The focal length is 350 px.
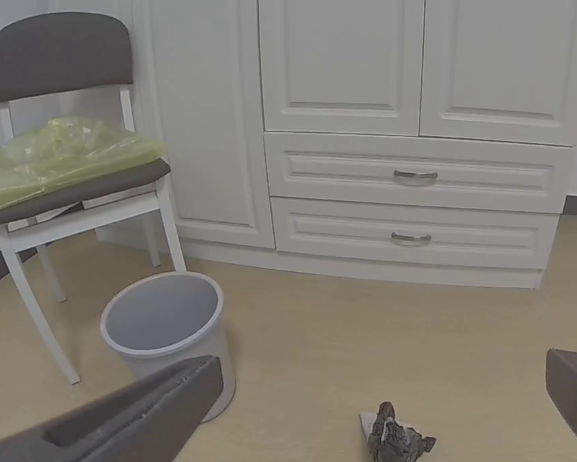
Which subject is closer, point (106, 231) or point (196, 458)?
point (196, 458)

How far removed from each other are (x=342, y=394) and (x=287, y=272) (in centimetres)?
47.3

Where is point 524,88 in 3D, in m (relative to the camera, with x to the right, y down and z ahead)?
(0.523, -0.317, 0.636)

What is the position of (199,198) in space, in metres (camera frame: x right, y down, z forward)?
(-0.274, -0.094, 1.095)

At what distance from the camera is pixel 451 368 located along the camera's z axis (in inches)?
28.14

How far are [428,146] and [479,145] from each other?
0.125 meters

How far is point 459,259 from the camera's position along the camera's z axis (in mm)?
900

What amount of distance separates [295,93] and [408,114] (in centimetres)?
28.3

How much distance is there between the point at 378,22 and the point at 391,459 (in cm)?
83.1

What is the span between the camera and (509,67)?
24.62 inches

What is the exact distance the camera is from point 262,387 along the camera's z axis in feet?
2.479

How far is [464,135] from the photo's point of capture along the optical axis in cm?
73.6

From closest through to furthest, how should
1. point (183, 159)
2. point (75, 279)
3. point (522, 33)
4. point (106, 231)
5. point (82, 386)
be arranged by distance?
point (522, 33), point (82, 386), point (183, 159), point (75, 279), point (106, 231)

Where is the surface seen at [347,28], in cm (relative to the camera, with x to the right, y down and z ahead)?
(11.9, -45.8, 71.6)

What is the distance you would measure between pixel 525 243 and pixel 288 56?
2.593 feet

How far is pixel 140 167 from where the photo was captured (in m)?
0.723

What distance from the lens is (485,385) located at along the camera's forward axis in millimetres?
656

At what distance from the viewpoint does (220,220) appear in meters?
1.109

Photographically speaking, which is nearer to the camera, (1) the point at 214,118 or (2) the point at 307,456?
(2) the point at 307,456

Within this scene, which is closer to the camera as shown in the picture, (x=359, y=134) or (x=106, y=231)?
(x=359, y=134)

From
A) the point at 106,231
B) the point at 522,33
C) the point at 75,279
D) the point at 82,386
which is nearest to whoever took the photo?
the point at 522,33

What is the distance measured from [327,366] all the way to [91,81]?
93.4cm

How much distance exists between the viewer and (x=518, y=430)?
21.46 inches
